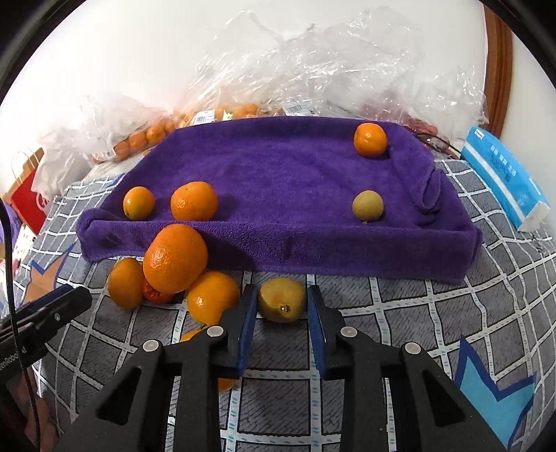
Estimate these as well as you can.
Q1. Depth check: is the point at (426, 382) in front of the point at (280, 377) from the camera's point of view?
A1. yes

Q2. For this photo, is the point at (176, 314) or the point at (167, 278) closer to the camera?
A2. point at (167, 278)

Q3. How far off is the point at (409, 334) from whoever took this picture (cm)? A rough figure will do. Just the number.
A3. 10

